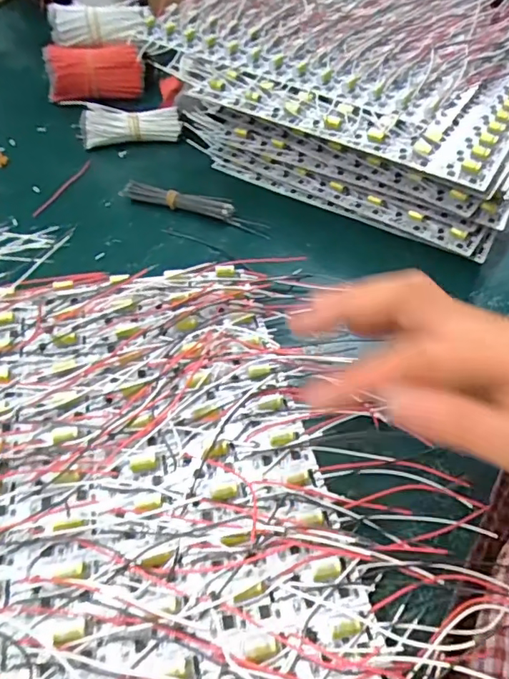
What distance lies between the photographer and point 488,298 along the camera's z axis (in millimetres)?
368

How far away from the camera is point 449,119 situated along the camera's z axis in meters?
0.395

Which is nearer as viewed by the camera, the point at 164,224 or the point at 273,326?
the point at 273,326

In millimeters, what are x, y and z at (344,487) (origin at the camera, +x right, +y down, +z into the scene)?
(46, 75, 263)

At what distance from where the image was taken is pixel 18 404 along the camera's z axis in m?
0.271

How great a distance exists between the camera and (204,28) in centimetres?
48.5

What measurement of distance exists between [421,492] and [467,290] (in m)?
0.173

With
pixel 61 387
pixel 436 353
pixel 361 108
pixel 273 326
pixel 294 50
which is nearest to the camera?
pixel 436 353

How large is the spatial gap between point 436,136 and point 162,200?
0.214 meters

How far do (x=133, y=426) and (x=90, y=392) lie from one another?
35 millimetres

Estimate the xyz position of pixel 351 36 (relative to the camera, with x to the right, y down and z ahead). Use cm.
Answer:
(8.6, -26.9, 46.4)

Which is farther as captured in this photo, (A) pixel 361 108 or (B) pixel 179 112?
(B) pixel 179 112

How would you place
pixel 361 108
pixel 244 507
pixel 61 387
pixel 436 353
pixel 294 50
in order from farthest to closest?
pixel 294 50 → pixel 361 108 → pixel 61 387 → pixel 244 507 → pixel 436 353

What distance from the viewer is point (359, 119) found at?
39.6 cm

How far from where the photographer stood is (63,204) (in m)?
0.422

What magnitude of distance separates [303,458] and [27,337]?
17.5 centimetres

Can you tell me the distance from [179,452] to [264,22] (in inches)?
16.53

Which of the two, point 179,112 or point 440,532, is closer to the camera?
point 440,532

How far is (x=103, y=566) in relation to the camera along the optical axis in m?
0.219

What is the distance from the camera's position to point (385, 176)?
399 mm

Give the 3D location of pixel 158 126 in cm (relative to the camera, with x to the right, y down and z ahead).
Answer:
(-9.1, -20.1, 49.1)

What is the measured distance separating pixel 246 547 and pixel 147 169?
0.366m

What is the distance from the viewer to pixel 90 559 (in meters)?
0.222
